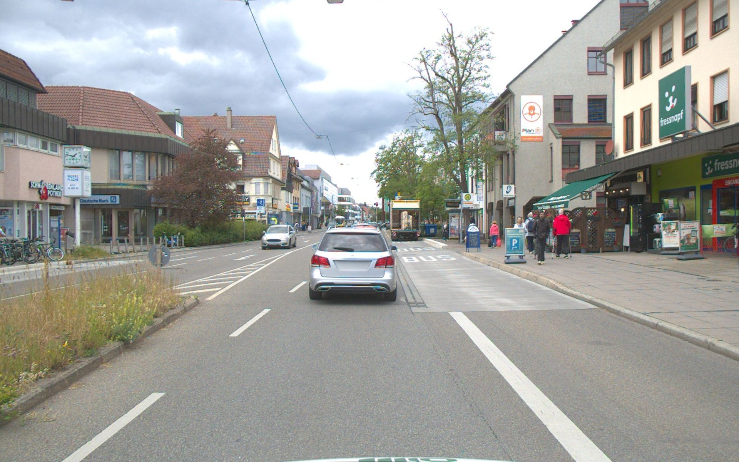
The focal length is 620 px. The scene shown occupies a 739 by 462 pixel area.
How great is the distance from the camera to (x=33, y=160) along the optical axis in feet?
127

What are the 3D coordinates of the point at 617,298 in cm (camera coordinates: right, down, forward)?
(461, 129, 1180)

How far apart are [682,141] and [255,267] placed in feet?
49.6

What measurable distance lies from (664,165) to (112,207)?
3671 centimetres

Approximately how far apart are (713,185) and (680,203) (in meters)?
2.62

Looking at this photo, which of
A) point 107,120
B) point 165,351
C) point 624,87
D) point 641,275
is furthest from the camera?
point 107,120

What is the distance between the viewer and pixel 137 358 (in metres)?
7.23

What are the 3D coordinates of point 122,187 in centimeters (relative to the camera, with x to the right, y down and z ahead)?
(-1854, -279, 4544)

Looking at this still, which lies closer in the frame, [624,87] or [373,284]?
[373,284]

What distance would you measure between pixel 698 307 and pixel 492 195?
4253cm

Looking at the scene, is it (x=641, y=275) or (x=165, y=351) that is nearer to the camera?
(x=165, y=351)

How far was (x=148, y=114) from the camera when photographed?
51495mm

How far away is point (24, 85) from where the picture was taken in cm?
4025

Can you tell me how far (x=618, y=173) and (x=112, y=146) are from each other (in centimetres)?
3654

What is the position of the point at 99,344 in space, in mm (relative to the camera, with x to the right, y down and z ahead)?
(-3098, 1254, 6970)

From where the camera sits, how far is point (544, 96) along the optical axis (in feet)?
140

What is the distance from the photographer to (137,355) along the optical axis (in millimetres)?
7320

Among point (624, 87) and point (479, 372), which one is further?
point (624, 87)

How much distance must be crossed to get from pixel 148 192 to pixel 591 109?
31757 mm

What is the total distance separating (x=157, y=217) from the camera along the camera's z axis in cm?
5081

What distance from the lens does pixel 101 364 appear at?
6.71 m

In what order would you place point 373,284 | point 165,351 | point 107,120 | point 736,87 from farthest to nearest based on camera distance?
point 107,120, point 736,87, point 373,284, point 165,351

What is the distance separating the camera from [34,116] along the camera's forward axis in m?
38.4
